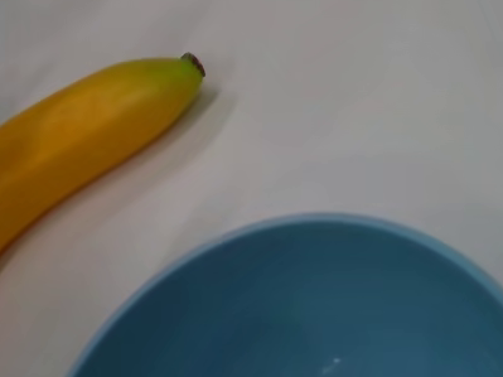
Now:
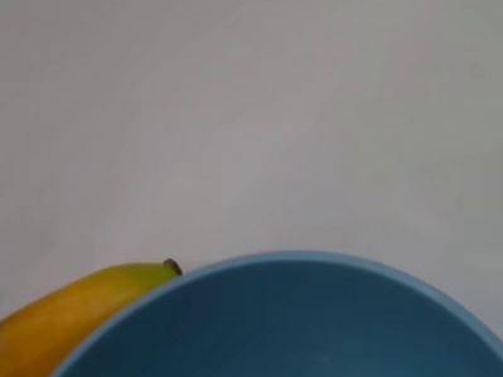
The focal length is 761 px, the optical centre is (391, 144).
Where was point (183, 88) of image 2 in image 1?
out of view
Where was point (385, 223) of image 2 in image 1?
[429, 12]
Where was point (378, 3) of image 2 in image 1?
out of view
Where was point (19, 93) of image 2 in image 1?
out of view
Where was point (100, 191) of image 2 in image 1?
out of view
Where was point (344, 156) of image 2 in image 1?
out of view
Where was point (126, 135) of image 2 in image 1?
out of view
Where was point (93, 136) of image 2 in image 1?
out of view
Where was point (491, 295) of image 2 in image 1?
out of view
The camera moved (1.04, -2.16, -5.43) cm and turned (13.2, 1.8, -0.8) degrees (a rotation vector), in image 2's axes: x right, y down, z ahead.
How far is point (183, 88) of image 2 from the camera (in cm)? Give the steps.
Match in image 1: out of view, so can't triangulate
Estimated depth ≈ 54.7 cm
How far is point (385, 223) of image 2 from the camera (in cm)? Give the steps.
Match in image 1: (429, 12)
Lens distortion: small
With the camera's turn undone = (429, 12) rotated by (-13.2, -1.8, 0.8) degrees = (405, 189)
Shift in y = 189 - 223 = -34 px
Pixels from centre = 189 - 144 = 45 px
Depth = (focal length * move down - pixels from centre * move ahead) / shift = (761 * (-2.16) - 45 * (-5.43)) / (-34) = (-1643.76 - (-244.35)) / (-34) = -1399.41 / (-34) = 41.2 cm
